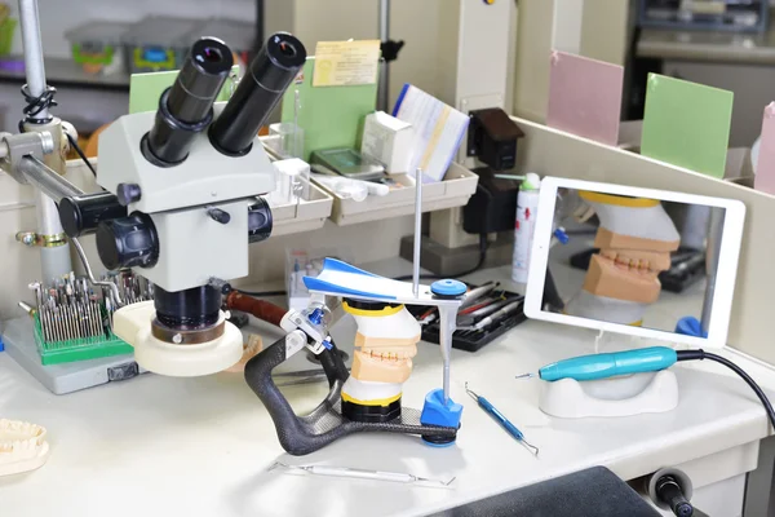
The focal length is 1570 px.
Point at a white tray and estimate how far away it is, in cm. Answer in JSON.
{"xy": [406, 199], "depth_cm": 158.9}
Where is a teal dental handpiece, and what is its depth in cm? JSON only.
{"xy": [609, 365], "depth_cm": 143.0}
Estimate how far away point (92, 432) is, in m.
1.38
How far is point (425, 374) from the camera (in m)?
1.49
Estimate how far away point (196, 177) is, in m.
1.20
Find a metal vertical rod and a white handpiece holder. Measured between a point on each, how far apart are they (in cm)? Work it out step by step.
Metal vertical rod: at (417, 233), depth: about 133.6 cm
White handpiece holder: at (610, 396), depth: about 144.6 cm
Offset across the image: about 23.3 cm
Depth offset = 144.6 - 133.6 = 11.0 cm
Distance = sqrt(offset across the image^2 + depth offset^2) = sqrt(23.3^2 + 11.0^2) = 25.8 cm
